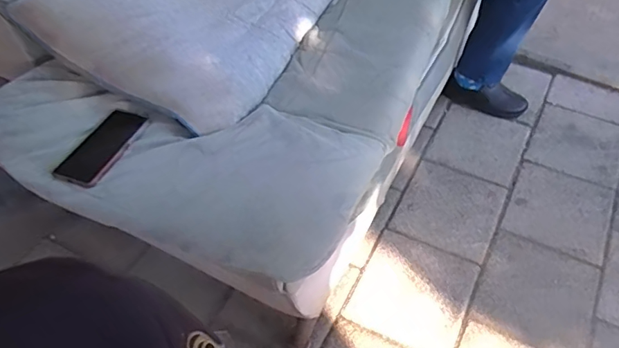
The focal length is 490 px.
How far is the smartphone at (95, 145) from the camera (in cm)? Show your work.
Edge pixels: (69, 183), (138, 114)
Real size across the line of sight ≈ 16.4 cm
Size in the image = √((138 - 69)² + (183 - 114)²) = 98 px
Distance from the camera = focal length · real size / size in the image = 490 · 16.4 / 98 = 82.0 cm
